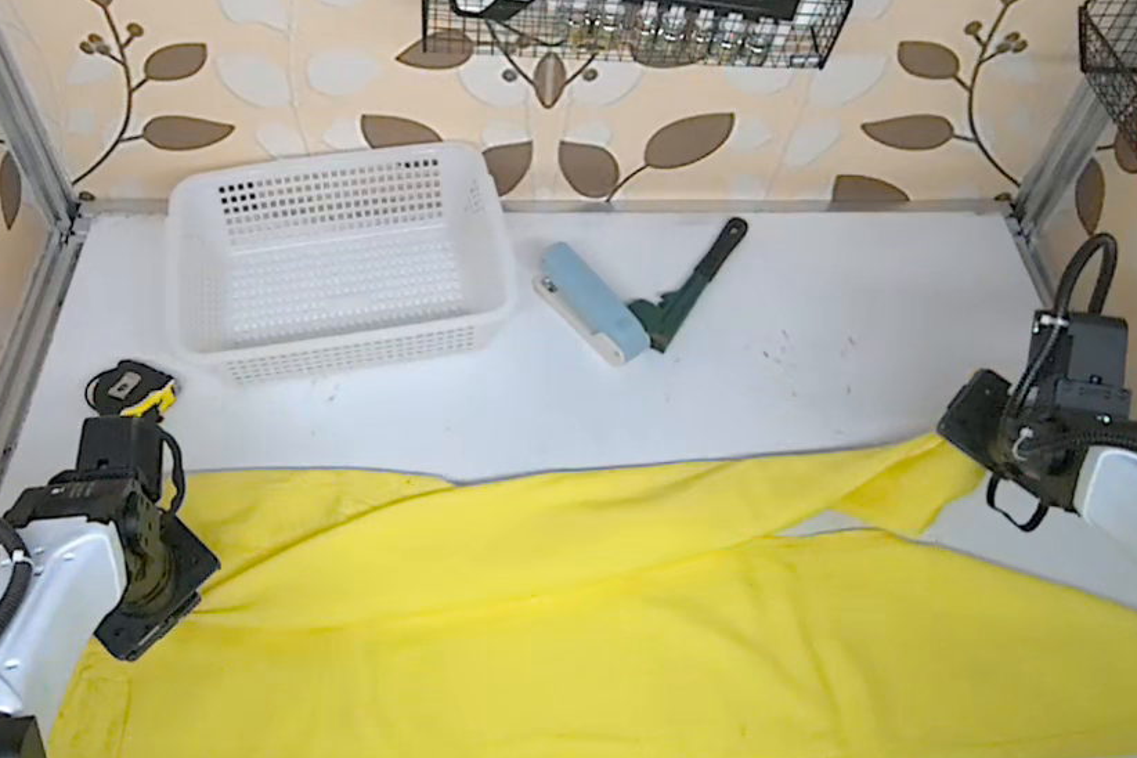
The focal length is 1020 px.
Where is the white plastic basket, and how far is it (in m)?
(298, 262), 1.180 m
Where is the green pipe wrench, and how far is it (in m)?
(664, 316), 1.112 m
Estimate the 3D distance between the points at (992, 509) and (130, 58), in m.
0.948
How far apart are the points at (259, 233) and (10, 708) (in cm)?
75.9
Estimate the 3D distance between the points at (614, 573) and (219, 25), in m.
0.683
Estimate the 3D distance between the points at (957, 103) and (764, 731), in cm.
72.0
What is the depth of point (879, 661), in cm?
88.4
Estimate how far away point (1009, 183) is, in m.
1.248
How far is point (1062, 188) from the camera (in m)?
1.214
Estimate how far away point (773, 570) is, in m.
0.931
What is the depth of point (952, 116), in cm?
116.1
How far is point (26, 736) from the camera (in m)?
0.431
